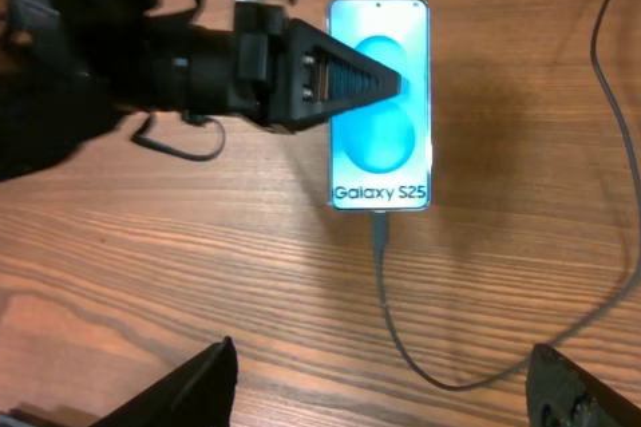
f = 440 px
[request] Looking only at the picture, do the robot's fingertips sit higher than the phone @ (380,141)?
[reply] No.
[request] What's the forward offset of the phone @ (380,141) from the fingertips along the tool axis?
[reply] 20.7 cm from the fingertips.
